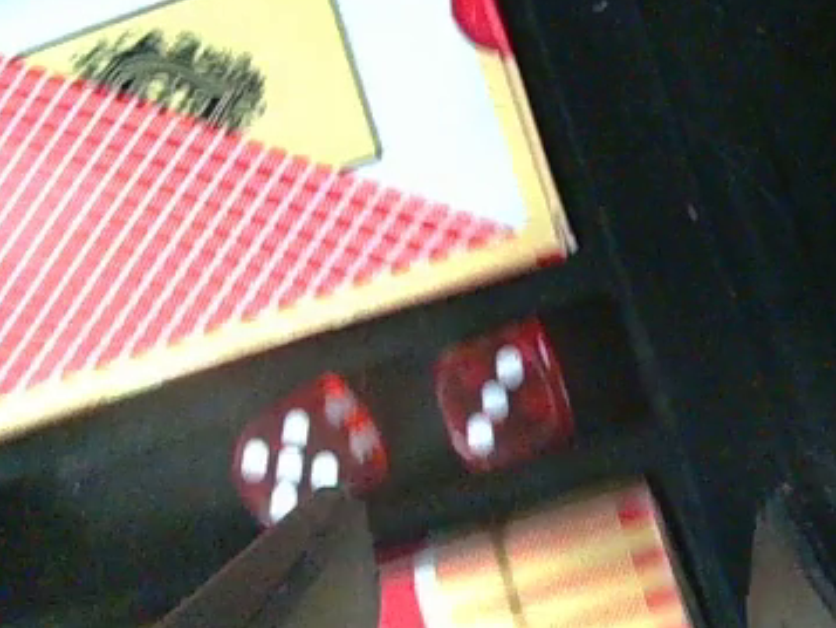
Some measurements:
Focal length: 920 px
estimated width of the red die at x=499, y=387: 17 mm
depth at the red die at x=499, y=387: 124 mm
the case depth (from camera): 131 mm
